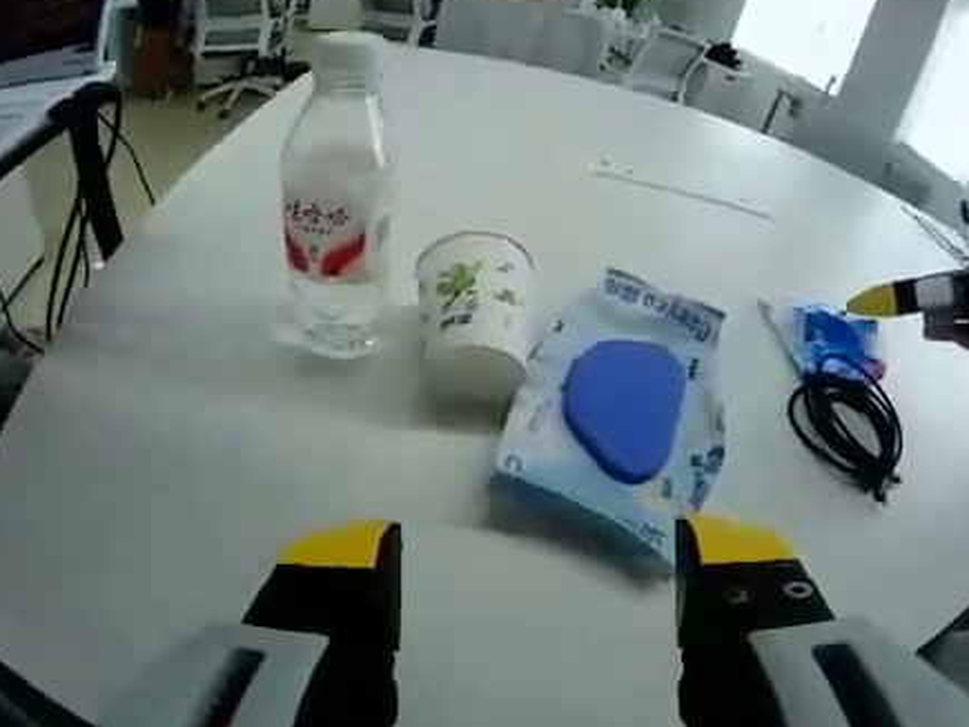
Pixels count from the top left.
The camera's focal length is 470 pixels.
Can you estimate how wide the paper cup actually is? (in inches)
Roughly 2.2 inches.
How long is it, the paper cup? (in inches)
Somewhere around 3.7 inches.
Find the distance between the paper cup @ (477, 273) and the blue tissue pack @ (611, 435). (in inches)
Roughly 4.5 inches in a straight line.
